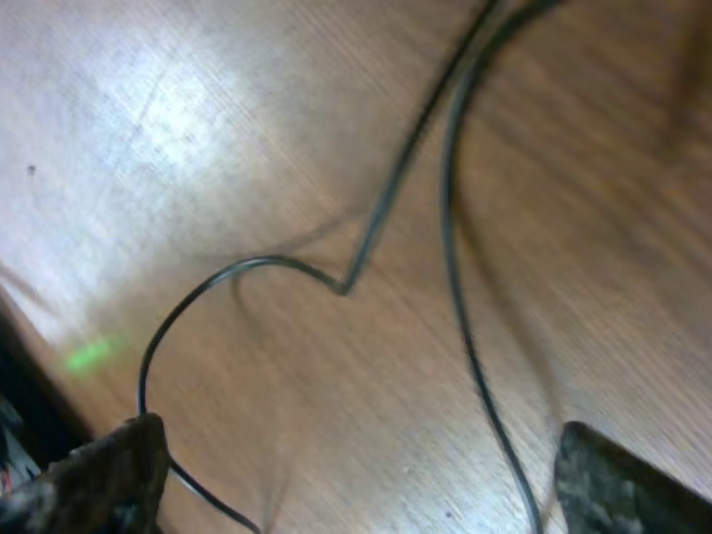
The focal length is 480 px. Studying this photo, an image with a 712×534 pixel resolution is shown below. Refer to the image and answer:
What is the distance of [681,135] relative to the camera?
11.9 centimetres

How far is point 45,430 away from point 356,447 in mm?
230

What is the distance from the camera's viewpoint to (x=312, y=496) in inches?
8.89

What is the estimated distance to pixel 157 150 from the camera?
20.9 cm

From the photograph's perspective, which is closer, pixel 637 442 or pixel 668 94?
pixel 668 94

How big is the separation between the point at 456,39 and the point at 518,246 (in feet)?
0.210

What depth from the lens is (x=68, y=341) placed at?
0.954 feet

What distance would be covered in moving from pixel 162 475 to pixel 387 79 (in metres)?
0.125

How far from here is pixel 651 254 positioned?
130 mm

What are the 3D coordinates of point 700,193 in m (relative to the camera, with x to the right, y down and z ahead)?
(0.088, -0.019, 0.121)

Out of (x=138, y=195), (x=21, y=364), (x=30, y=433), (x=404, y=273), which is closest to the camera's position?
(x=404, y=273)

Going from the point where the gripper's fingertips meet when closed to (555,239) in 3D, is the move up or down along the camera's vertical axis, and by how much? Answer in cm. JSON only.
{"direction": "up", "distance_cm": 4.3}

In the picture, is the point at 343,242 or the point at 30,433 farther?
the point at 30,433

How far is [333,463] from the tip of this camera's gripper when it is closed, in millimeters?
130

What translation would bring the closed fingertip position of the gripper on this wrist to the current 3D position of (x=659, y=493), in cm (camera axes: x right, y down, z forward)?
(3.9, -0.4, -3.1)

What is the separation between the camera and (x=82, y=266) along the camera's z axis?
26.1 centimetres

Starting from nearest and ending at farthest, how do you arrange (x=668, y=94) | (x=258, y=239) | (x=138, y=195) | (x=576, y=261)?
(x=668, y=94)
(x=576, y=261)
(x=258, y=239)
(x=138, y=195)

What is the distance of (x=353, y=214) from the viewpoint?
0.563 feet

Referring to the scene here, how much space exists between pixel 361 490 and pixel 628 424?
114 mm

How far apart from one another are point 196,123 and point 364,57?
0.079 meters

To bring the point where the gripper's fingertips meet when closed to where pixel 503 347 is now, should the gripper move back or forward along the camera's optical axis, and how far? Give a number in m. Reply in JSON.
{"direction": "forward", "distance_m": 0.064}

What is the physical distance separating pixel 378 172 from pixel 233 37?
7.4 cm

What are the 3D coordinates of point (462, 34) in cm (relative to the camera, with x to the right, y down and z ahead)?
(3.1, -6.7, 13.7)

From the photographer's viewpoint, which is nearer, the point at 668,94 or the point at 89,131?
the point at 668,94

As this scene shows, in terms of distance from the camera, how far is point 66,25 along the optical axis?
215 mm

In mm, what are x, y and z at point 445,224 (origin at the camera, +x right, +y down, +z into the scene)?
(29, -14, 156)

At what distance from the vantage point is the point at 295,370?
0.207 metres
